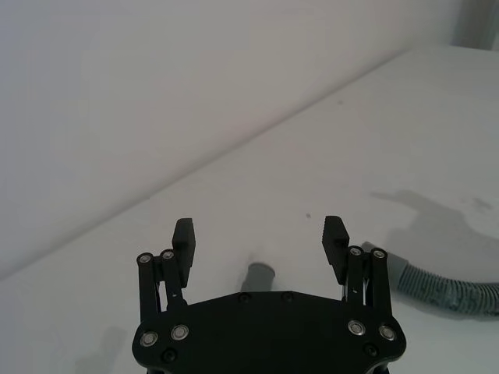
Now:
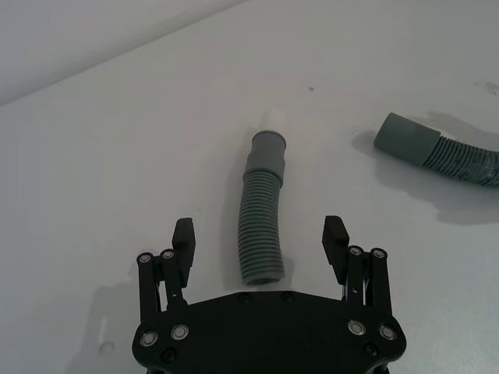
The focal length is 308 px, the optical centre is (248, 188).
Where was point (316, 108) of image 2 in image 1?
[304, 238]
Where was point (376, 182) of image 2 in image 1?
hidden
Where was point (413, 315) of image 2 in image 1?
out of view
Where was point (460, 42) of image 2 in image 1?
[455, 151]
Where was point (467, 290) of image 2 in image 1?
out of view
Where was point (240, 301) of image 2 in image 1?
on the gripper
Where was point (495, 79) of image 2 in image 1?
[489, 188]
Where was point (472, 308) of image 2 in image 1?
out of view
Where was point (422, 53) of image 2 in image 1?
[414, 168]
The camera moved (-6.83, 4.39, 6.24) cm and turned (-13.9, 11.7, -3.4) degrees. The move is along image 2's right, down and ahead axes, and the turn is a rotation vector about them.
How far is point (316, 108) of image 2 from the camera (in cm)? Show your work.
Same point in image 1: (304, 238)
Lens distortion: small
With the camera's turn undone = (304, 238) rotated by (13.9, -11.7, 3.4) degrees = (239, 164)
Parallax in x = 239 − 316 = -77 px
Pixels from centre = 239 − 248 = -9 px
Depth = (focal length × move right − pixels from centre × move ahead) ÷ parallax = (308 × (-6.83) − (-9) × 6.24) ÷ (-77) = (-2103.64 − (-56.16)) ÷ (-77) = -2047.48 ÷ (-77) = 26.6 cm
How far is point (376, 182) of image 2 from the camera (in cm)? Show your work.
Same point in image 1: hidden, so can't triangulate
Estimated depth ≈ 22.1 cm
